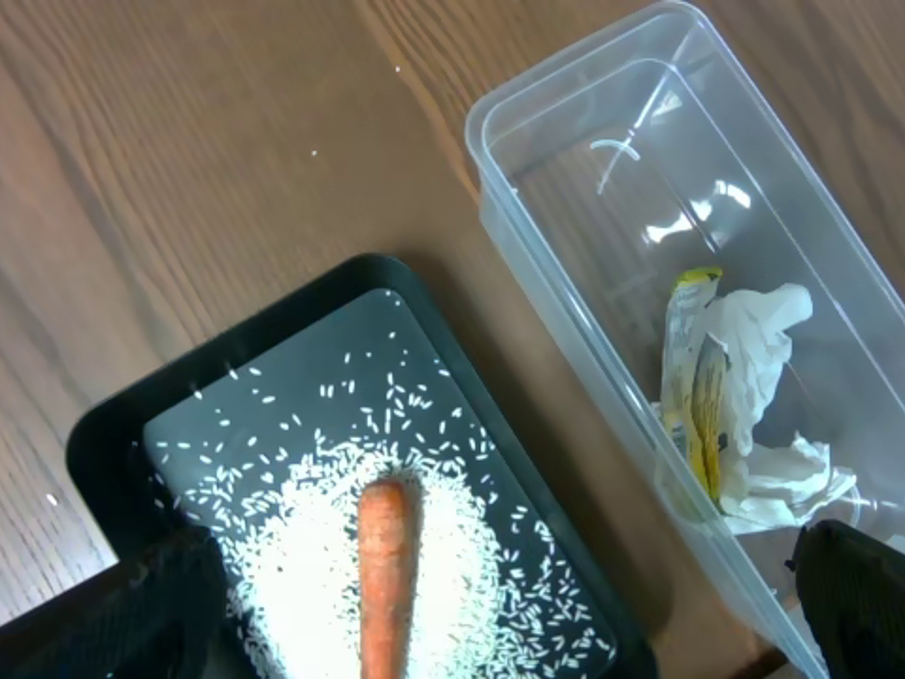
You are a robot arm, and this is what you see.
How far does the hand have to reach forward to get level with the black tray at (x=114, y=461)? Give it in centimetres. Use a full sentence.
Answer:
The axial distance from the jaws to the black tray at (x=114, y=461) is 18.3cm.
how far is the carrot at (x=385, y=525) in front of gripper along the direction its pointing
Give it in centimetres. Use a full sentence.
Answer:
Only counting the approach direction, the carrot at (x=385, y=525) is forward of the fingertip plane by 16.7cm.
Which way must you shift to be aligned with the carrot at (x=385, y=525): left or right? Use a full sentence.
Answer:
The carrot at (x=385, y=525) is positioned to the gripper's left.
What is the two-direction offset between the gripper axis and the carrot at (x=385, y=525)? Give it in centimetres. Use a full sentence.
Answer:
The in-plane displacement from the gripper axis to the carrot at (x=385, y=525) amounts to 6.0cm left and 14.9cm down.
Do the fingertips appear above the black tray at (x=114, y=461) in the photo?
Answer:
No.
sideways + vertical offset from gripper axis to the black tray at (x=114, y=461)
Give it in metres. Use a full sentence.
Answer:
The in-plane displacement from the gripper axis to the black tray at (x=114, y=461) amounts to 0.202m left and 0.122m down.
